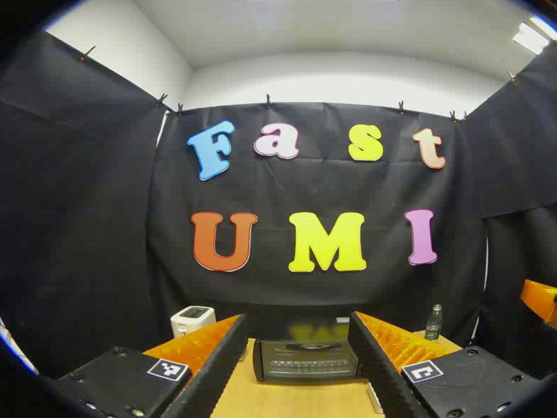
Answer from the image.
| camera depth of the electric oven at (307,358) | 46 cm. |
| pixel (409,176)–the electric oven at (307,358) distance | 93 cm. |
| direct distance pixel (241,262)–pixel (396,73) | 170 cm. |
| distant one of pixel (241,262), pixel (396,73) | Pixel (396,73). |
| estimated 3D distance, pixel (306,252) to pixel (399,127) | 88 cm. |
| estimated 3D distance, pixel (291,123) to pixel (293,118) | 5 cm. |
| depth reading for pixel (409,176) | 92 cm. |
